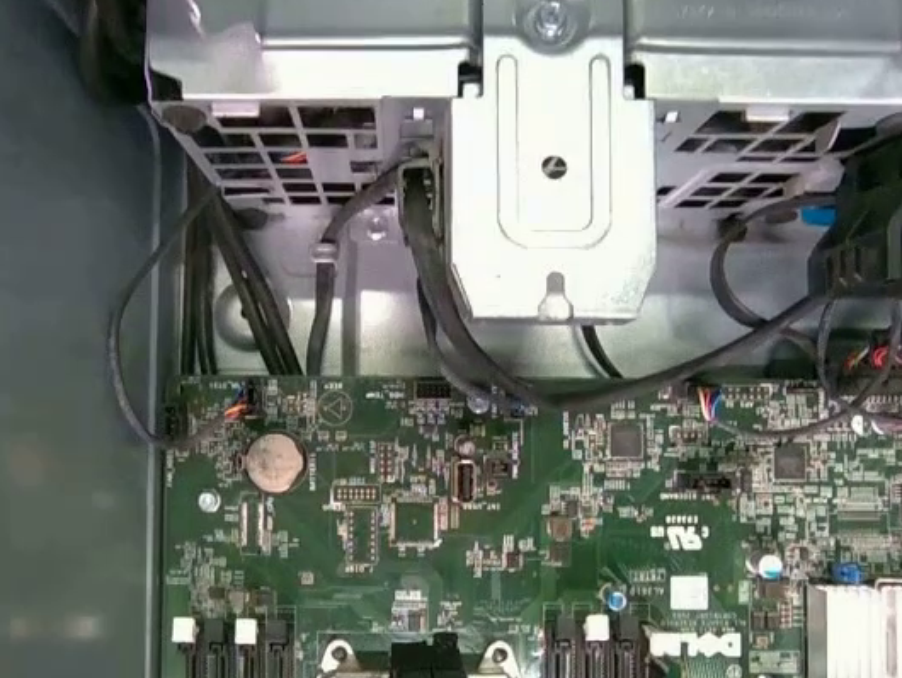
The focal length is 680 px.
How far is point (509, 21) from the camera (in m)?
0.158
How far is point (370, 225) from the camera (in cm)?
25.3
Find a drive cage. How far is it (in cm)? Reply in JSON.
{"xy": [553, 149], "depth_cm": 15.9}
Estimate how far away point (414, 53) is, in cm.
16.2
